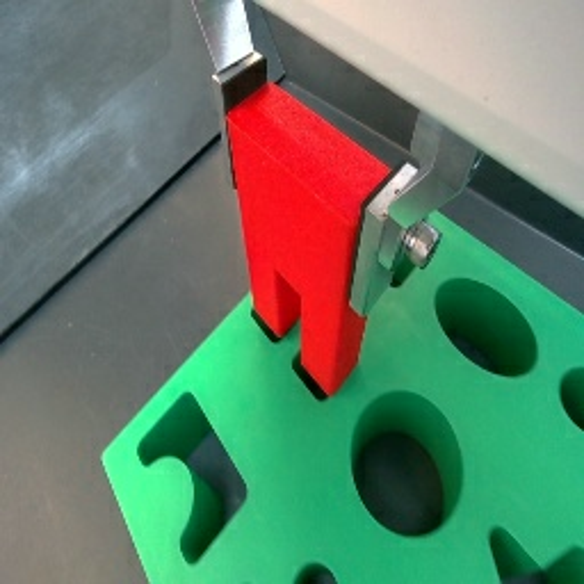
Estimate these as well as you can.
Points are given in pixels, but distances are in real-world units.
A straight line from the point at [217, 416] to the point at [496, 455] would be 14.1 cm long.
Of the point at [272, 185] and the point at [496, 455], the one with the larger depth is the point at [496, 455].
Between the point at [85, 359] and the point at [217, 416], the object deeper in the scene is the point at [85, 359].
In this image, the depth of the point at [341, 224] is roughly 11.2 cm.
